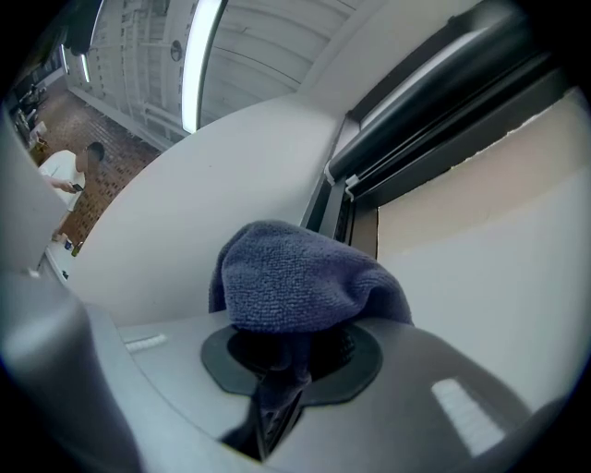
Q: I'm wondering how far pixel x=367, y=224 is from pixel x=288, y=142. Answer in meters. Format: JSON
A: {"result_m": 0.284}
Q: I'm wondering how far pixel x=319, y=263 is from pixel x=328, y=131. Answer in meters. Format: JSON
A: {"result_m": 0.591}
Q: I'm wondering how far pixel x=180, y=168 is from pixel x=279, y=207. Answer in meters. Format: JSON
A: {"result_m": 0.180}
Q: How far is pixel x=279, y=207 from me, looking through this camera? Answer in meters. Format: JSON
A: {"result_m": 0.242}
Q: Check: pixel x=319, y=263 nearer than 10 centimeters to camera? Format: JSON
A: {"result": true}
